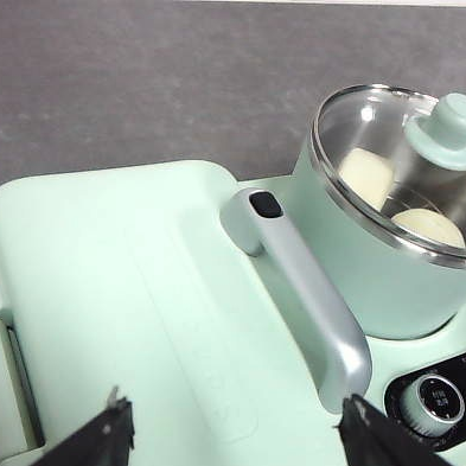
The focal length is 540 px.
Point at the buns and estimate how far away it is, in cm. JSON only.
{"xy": [369, 176], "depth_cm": 36.0}
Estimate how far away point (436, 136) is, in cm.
32.4
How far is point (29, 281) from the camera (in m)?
0.285
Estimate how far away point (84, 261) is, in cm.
30.1
